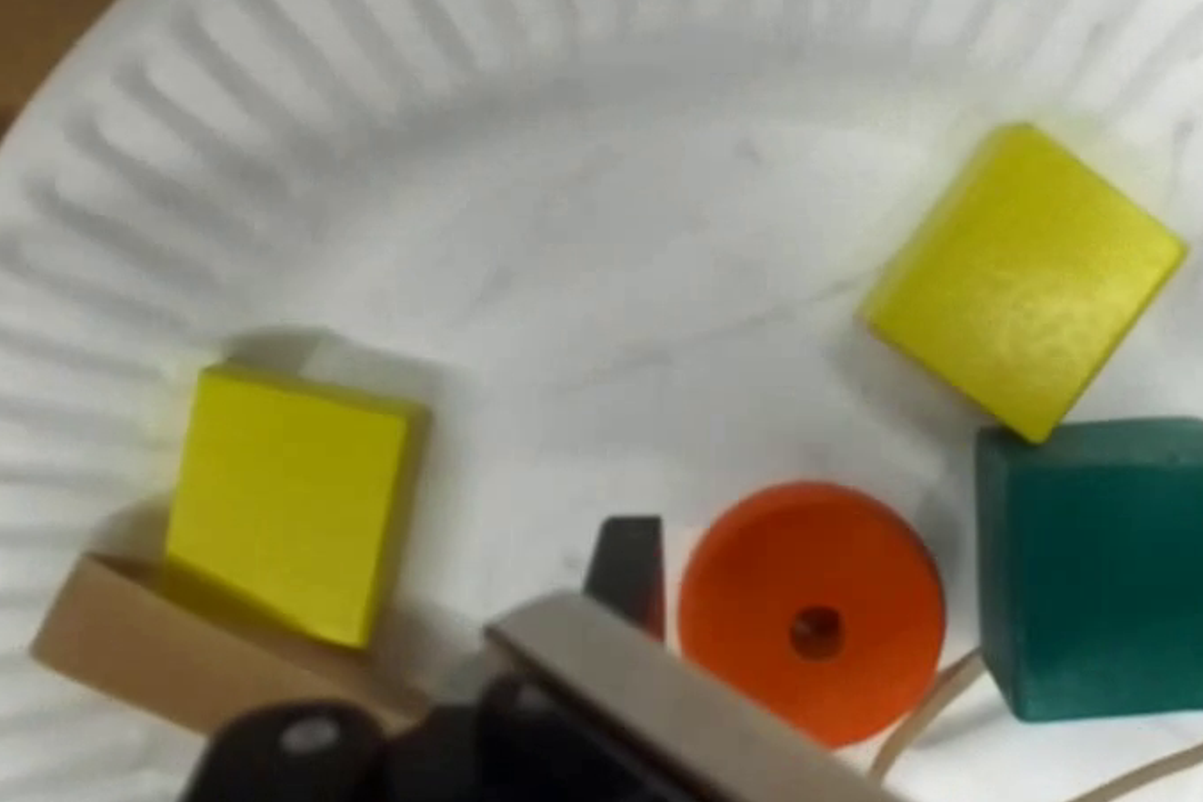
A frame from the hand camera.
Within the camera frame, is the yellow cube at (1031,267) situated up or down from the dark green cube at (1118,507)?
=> Up
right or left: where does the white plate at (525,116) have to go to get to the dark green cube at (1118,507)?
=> Right
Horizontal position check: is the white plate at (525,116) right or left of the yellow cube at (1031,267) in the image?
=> Left
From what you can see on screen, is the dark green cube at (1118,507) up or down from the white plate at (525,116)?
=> Down
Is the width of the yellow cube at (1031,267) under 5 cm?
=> Yes
